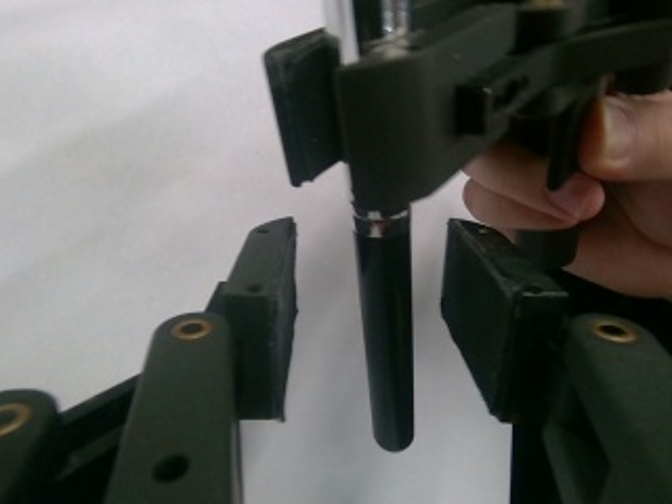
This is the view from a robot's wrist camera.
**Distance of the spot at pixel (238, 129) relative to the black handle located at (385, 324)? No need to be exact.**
They're about 172 mm apart.

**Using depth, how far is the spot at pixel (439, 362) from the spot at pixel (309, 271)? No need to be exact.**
82 mm or so.

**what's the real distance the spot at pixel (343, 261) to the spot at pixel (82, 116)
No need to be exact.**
About 134 mm apart.

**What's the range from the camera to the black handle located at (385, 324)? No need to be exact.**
Maybe 108 mm.

